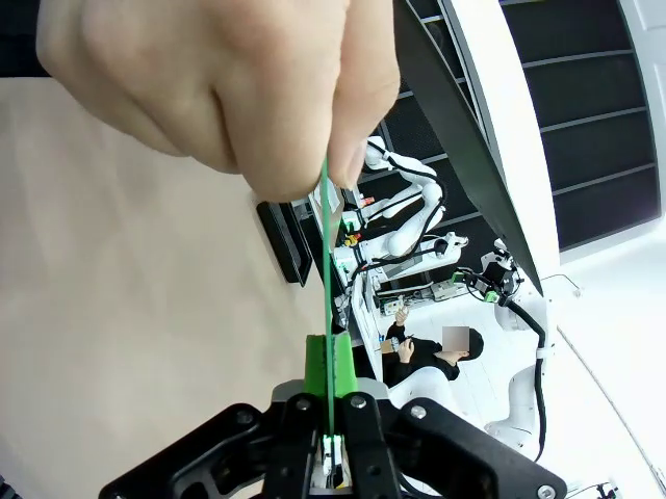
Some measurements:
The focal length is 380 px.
### Estimate the true distance between the spot at pixel (559, 19) and the spot at pixel (441, 162). Use a full sentence.
The actual distance between the spot at pixel (559, 19) and the spot at pixel (441, 162) is close to 7.6 ft.

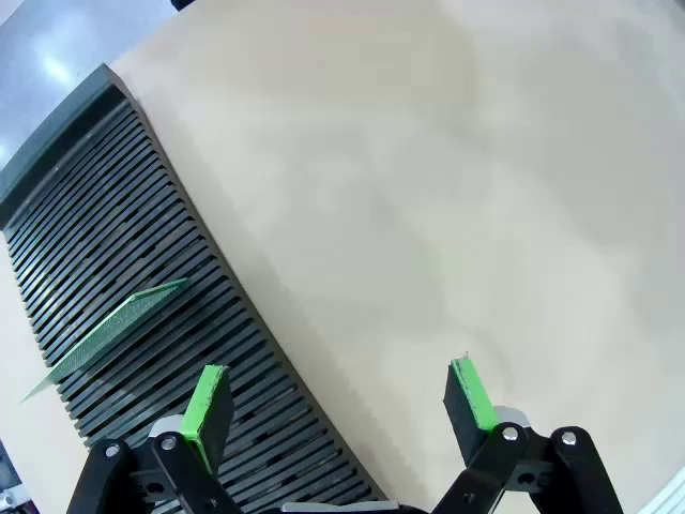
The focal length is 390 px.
### Estimate the true distance between the table located at (450, 161) and the black slotted rack located at (151, 237). Use a full sentence.
The actual distance between the table located at (450, 161) and the black slotted rack located at (151, 237) is close to 0.7 ft.

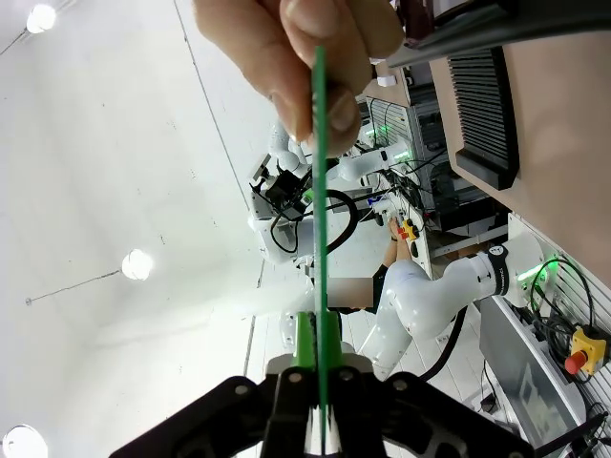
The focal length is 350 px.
### Estimate the true distance between the spot at pixel (447, 283) and the spot at pixel (125, 307). Use a full sentence.
The actual distance between the spot at pixel (447, 283) and the spot at pixel (125, 307) is close to 18.4 ft.

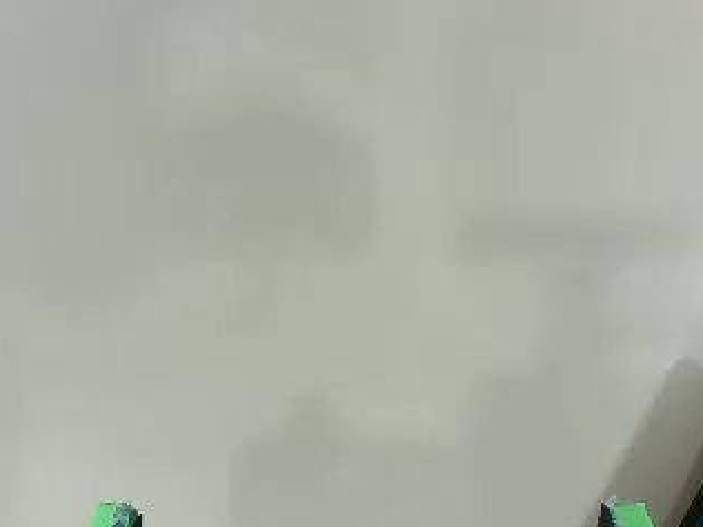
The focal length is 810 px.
### Estimate the true distance between the spot at pixel (14, 130) and the spot at pixel (532, 501). Use a full sentence.
The actual distance between the spot at pixel (14, 130) and the spot at pixel (532, 501) is close to 0.7 ft.

